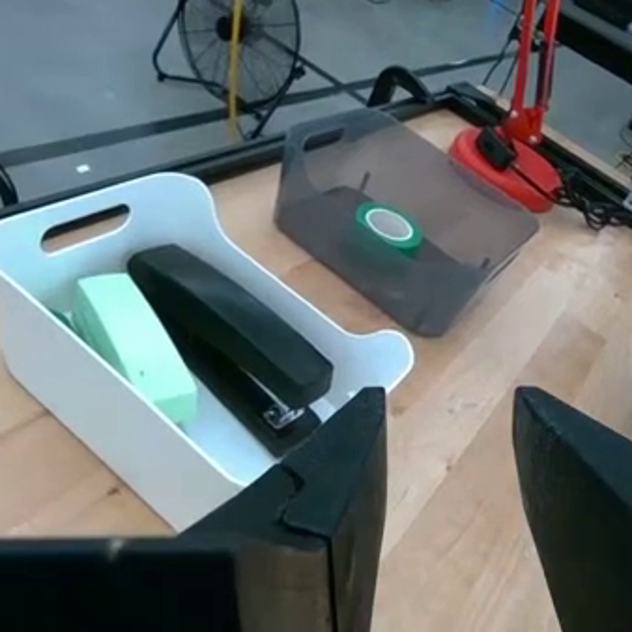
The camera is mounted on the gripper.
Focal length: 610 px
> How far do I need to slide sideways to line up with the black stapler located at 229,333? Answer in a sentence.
Relative to the jaws, the side-to-side position of the black stapler located at 229,333 is 10.1 cm left.
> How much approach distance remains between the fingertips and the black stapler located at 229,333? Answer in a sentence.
To be level with the black stapler located at 229,333, the gripper must still advance 21.2 cm.
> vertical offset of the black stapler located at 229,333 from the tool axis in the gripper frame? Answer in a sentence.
The gripper's vertical error to the black stapler located at 229,333, expressed in its own frame, is 7.6 cm down.
